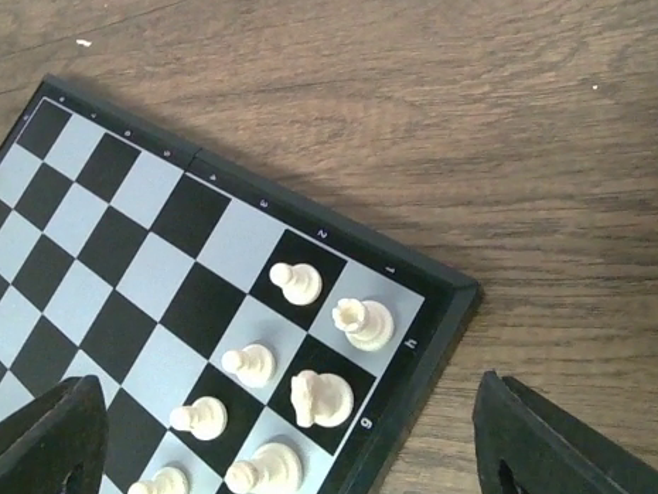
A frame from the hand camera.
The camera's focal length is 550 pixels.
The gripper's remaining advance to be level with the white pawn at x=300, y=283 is 10.5 cm.
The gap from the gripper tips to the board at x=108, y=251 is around 19.3 cm.
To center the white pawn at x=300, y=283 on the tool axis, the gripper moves 0.5 cm right and 4.0 cm down.
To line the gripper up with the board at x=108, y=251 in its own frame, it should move 8.7 cm left and 5.9 cm down.
